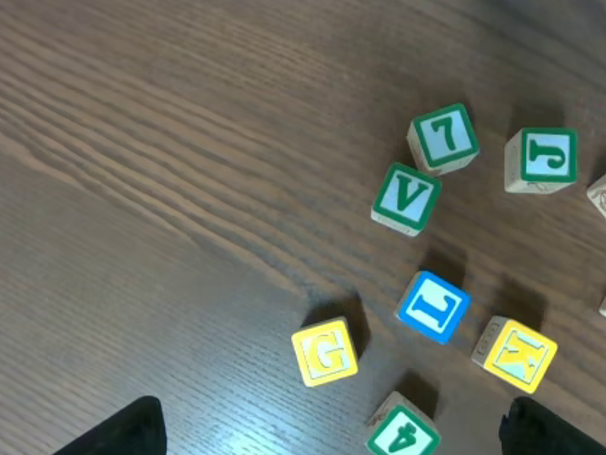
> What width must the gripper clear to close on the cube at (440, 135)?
about 1.3 inches
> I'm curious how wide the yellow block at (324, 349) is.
about 1.2 inches
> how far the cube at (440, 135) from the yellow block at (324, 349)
about 5.2 inches
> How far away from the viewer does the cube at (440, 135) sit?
about 10.2 inches
